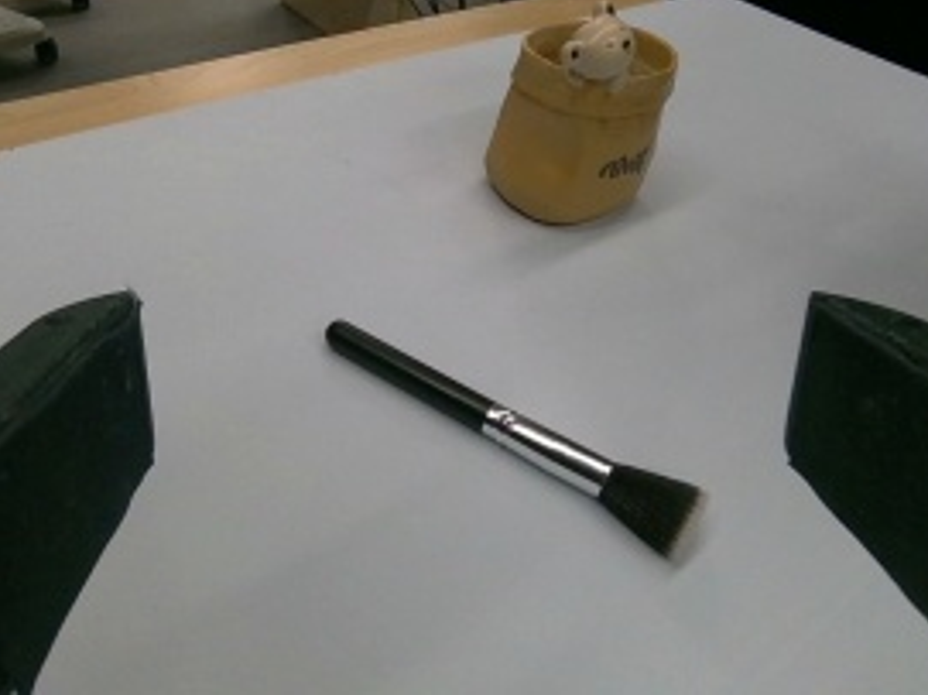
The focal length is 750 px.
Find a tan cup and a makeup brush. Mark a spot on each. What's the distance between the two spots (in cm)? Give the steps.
Tan cup: pixel (573, 138), depth ≈ 34.2 cm
Makeup brush: pixel (648, 498), depth ≈ 23.8 cm
Difference in the image plane ≈ 13.6 cm
Depth difference = 34.2 - 23.8 = 10.4 cm
Total distance = √(difference in the image plane² + depth difference²) = √(13.6² + 10.4²) = 17.1 cm
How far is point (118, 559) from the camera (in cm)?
22.4
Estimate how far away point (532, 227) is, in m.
0.370
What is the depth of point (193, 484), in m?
0.247
